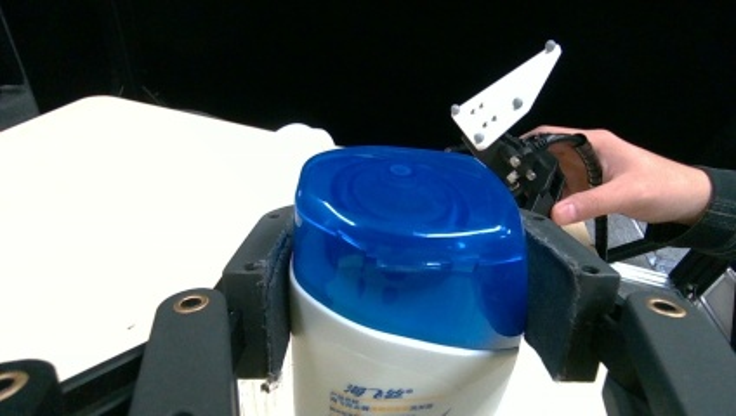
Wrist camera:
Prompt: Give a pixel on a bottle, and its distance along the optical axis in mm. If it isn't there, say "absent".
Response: (408, 234), 69 mm

